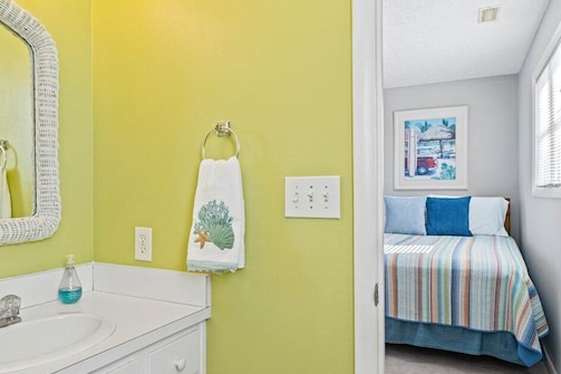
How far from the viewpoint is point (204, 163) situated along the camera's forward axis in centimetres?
132

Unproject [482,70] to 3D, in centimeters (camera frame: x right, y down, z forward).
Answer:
(216, -124, 478)

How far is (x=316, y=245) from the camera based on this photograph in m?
1.23

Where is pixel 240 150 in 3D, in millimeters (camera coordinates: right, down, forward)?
(-126, -114, 1327)

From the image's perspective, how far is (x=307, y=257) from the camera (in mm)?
1242

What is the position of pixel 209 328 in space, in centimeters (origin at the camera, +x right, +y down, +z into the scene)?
(-23, 46, 136)

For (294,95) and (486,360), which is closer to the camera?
(294,95)

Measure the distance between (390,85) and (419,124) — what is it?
0.59 metres

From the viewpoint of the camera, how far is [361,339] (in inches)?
45.9

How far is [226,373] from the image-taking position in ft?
4.38

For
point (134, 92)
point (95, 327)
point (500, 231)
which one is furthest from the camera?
point (500, 231)

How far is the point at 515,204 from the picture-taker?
4.90 m

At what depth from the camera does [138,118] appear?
58.4 inches

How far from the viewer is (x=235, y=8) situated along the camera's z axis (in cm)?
135

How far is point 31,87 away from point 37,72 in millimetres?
55

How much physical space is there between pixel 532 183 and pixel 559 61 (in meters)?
1.37

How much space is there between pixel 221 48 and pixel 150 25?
32 cm

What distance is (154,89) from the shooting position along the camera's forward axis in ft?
4.79

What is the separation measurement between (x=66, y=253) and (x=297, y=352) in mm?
866

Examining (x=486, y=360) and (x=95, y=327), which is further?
(x=486, y=360)

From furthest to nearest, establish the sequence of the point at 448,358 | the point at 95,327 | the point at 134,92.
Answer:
the point at 448,358 → the point at 134,92 → the point at 95,327

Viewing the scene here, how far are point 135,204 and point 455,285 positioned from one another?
2.31 m

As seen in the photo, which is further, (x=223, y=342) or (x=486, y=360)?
(x=486, y=360)
